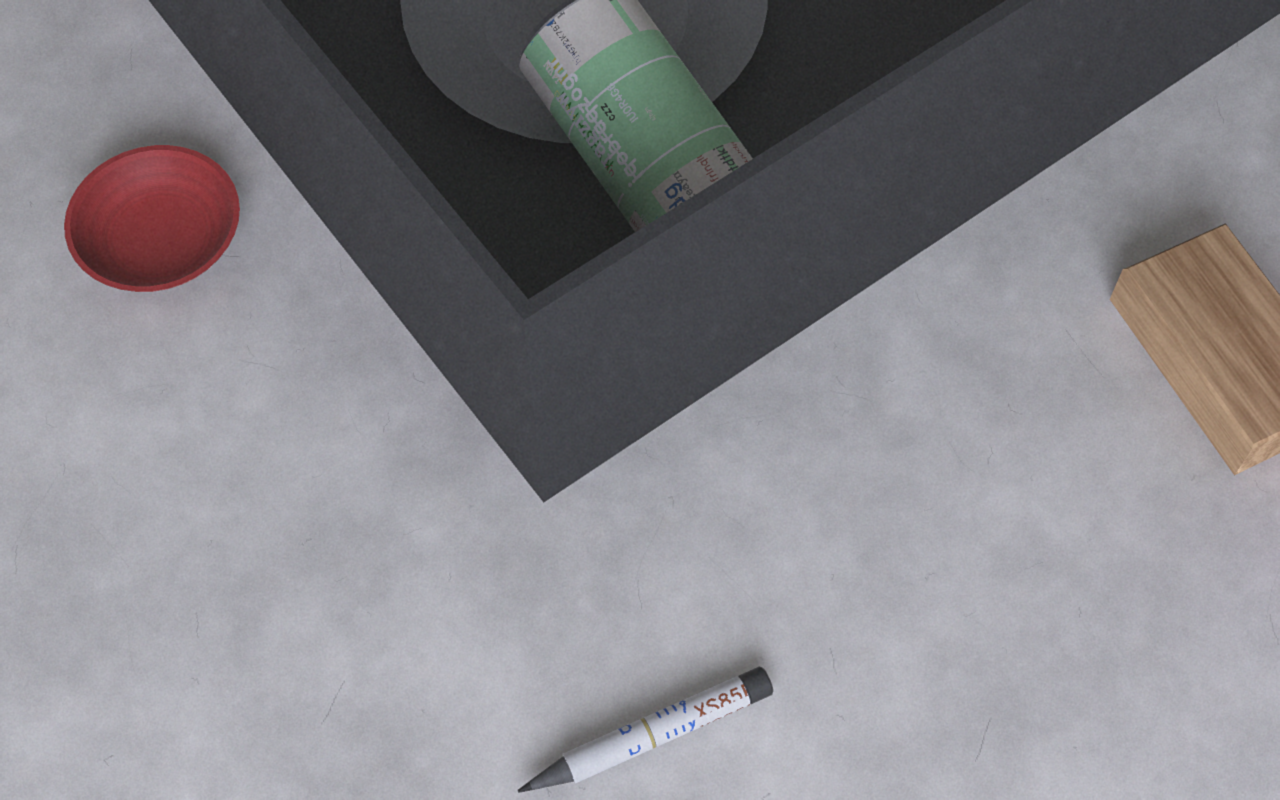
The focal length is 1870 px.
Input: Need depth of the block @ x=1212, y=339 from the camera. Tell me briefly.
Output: Looks like 873 millimeters.
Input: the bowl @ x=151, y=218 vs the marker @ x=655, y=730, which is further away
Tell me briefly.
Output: The farther one is the bowl.
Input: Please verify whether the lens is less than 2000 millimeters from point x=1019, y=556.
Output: yep
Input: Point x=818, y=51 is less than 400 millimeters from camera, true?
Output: nope
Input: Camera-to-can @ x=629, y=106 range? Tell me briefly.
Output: The can @ x=629, y=106 sits about 871 millimeters away.
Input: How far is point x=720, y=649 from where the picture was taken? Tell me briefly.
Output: The depth is 835 millimeters.
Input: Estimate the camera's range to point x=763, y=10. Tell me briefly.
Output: Its depth is about 974 millimeters.
